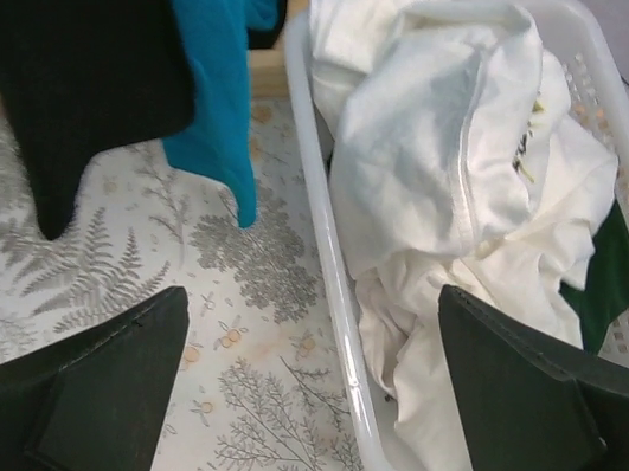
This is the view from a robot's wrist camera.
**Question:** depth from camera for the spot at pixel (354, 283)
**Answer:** 406 millimetres

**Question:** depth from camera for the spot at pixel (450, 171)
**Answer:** 251 millimetres

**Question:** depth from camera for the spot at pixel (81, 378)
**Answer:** 83 millimetres

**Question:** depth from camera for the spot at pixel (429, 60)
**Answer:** 304 millimetres

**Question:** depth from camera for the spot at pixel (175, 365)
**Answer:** 139 millimetres

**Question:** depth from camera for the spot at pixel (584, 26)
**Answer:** 375 millimetres

